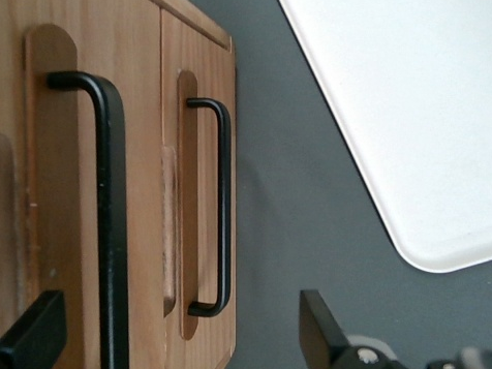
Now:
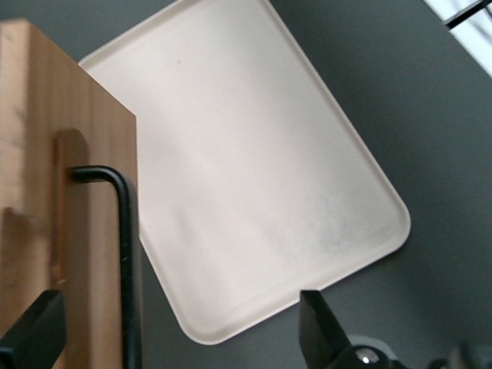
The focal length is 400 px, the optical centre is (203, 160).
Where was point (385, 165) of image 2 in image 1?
out of view
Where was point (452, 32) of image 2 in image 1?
out of view
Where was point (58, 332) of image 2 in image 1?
on the gripper
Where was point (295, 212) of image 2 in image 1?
out of view
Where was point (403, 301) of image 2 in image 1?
out of view
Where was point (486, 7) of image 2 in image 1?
out of view
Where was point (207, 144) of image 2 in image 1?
[451, 23]
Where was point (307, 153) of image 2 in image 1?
out of view
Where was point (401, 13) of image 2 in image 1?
out of view
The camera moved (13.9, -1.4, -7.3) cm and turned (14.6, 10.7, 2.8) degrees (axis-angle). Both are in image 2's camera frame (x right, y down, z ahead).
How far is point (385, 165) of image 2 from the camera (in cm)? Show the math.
Same point in image 1: out of view, so can't triangulate
Depth by eye ≈ 43.0 cm
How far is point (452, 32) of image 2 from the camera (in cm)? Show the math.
Same point in image 1: out of view, so can't triangulate
Depth by eye ≈ 44.4 cm
